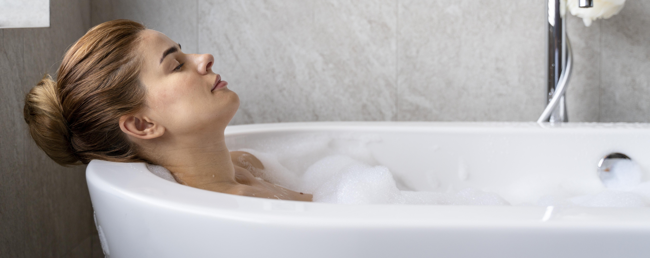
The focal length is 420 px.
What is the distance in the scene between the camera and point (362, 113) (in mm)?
1497

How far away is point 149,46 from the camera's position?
0.67 m

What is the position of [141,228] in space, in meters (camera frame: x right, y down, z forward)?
(-0.21, 0.11, 0.47)

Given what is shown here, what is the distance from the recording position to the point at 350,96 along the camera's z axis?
1.48m

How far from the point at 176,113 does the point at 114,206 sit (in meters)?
0.21

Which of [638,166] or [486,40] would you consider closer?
[638,166]

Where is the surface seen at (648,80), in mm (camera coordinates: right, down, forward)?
(1105, -164, 1422)

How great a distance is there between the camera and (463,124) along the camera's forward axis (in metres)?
1.12

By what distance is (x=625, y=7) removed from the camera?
139cm

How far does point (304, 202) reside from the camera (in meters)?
0.44

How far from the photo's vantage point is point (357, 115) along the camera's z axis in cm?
150

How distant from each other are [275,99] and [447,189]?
691 millimetres

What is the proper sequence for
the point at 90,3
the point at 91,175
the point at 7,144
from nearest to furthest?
the point at 91,175
the point at 7,144
the point at 90,3

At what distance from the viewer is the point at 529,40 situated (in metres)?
1.45

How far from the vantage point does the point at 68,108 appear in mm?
658

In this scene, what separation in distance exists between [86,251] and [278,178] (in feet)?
2.63

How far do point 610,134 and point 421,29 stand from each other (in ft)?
2.18

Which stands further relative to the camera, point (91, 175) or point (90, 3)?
point (90, 3)

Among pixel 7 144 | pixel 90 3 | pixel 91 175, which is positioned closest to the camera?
pixel 91 175

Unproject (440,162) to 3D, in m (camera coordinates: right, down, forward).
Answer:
(0.30, 0.09, 1.09)

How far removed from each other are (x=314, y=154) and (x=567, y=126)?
0.65 metres

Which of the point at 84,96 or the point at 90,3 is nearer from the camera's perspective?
the point at 84,96

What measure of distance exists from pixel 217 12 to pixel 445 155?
906mm
